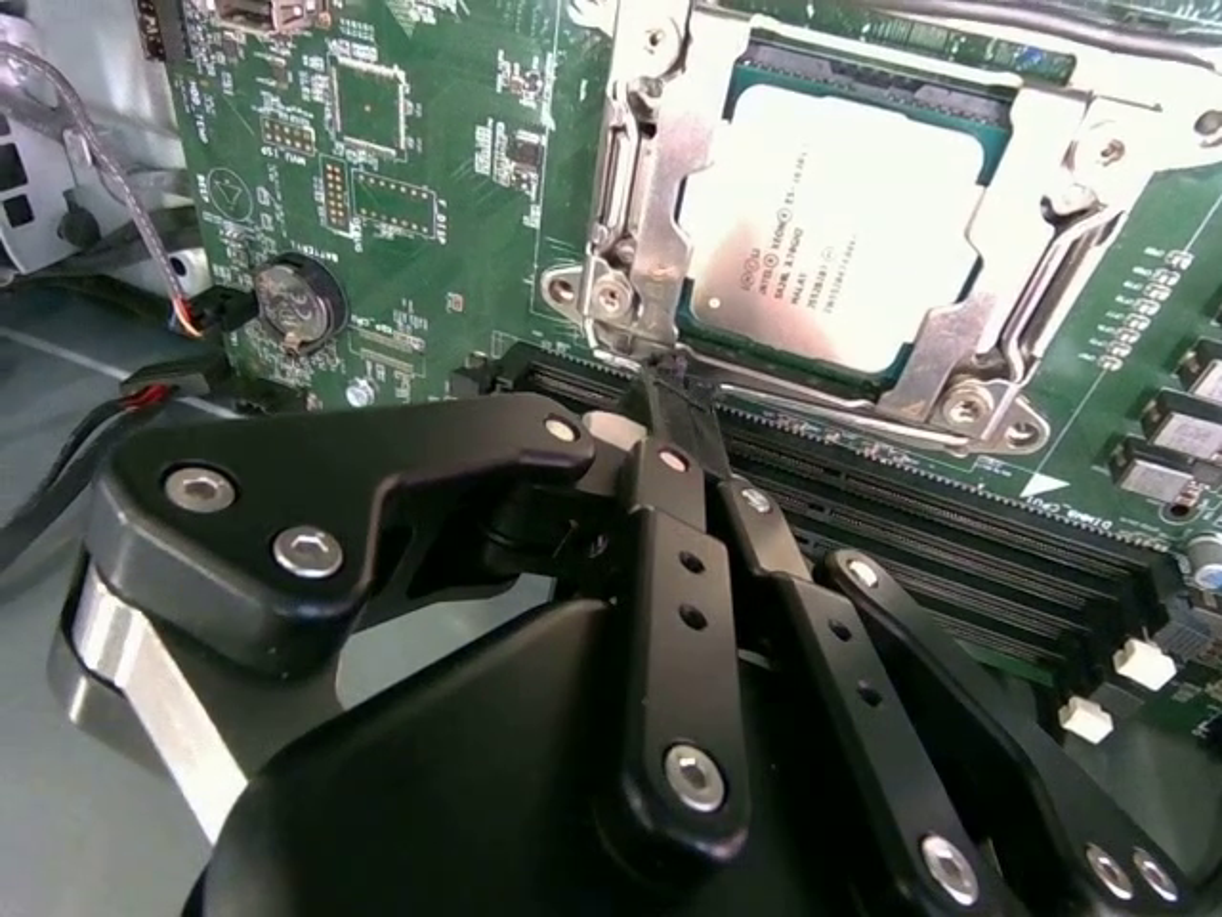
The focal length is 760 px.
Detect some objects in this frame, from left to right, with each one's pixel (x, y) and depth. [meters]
1. black cable: [79, 461]; 0.174 m
2. black cable: [104, 291]; 0.233 m
3. green motherboard: [434, 157]; 0.151 m
4. black RAM slot: [1058, 597]; 0.155 m
5. metal CPU socket bracket: [1081, 153]; 0.108 m

